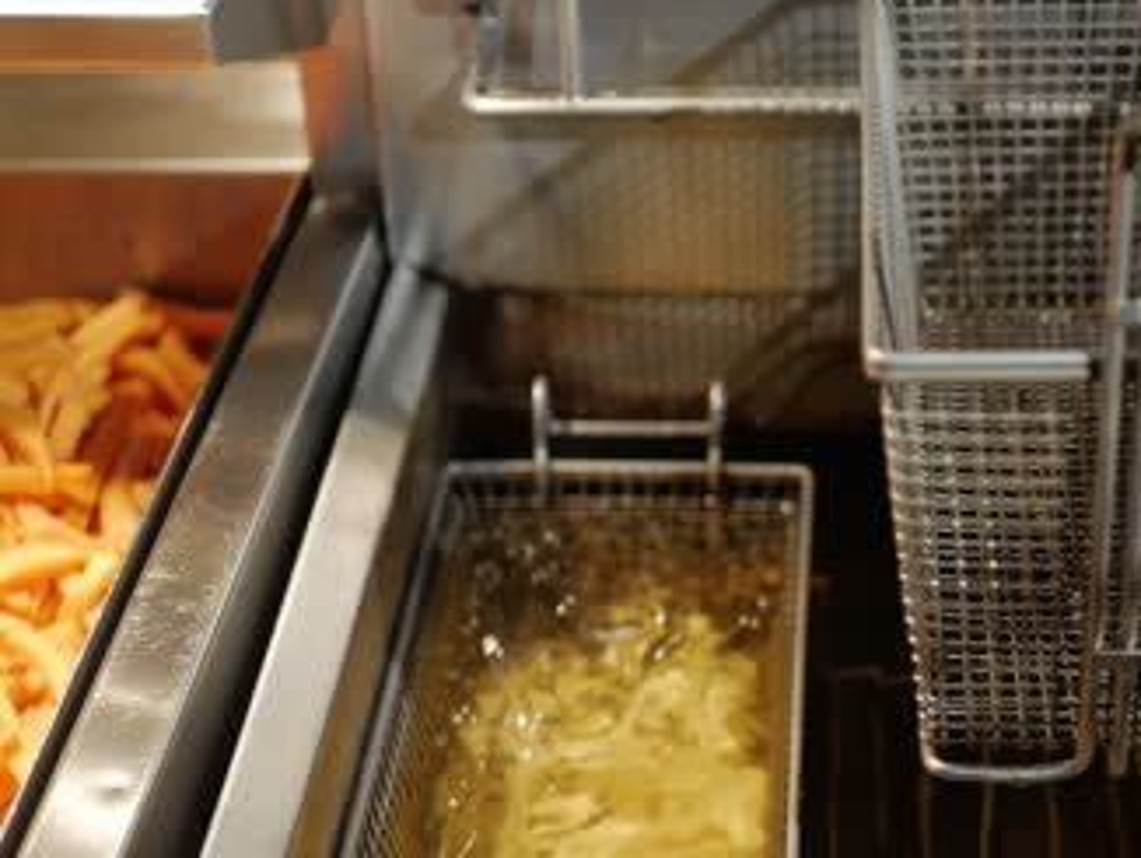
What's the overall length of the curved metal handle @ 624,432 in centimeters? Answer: 7.8 centimeters
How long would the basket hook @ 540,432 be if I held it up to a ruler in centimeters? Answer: 4.8 centimeters
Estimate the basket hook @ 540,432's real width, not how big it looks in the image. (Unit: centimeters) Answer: 0.8 centimeters
